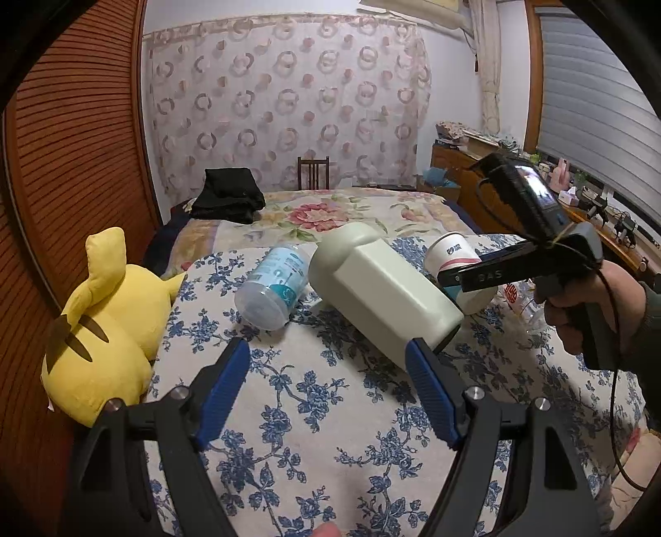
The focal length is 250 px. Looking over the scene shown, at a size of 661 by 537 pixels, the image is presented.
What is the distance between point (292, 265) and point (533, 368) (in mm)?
291

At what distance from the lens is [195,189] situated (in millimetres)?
1798

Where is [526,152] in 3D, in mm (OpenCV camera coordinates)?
(1522, -934, 1332)

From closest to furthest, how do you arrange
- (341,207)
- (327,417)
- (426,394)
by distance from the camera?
(426,394) → (327,417) → (341,207)

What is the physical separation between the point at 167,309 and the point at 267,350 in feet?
1.253

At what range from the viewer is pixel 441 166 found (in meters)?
1.946

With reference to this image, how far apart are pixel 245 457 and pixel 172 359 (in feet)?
0.404

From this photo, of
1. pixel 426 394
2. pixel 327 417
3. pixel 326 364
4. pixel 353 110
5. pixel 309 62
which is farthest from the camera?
pixel 353 110

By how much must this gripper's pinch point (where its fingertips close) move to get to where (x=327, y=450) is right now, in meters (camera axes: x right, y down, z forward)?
(0.000, 0.094, 0.023)

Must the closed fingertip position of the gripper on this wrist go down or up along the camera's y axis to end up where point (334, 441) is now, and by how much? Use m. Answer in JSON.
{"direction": "down", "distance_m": 0.090}

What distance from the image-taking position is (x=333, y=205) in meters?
1.217

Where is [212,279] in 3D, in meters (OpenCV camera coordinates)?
(-0.153, 0.006, 0.311)

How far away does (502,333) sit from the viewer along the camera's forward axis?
23.9cm

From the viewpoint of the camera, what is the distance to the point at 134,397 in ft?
1.047

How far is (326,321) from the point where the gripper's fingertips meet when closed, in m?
0.130

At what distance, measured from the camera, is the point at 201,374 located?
0.084 m

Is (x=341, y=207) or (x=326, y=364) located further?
(x=341, y=207)

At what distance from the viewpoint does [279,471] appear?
13.7 cm

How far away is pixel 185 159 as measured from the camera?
1.628 metres

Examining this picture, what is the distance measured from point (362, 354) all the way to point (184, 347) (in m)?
0.177

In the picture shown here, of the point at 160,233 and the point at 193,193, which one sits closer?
the point at 160,233

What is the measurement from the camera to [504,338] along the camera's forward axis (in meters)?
0.235

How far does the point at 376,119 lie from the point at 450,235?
191.0cm

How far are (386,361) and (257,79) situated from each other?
2.010 metres

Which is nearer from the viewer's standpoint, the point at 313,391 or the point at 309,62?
the point at 313,391

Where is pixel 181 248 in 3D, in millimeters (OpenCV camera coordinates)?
(-514, -92, 782)

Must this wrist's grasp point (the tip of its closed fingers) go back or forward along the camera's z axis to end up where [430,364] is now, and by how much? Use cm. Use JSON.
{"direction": "back", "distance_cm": 3.9}
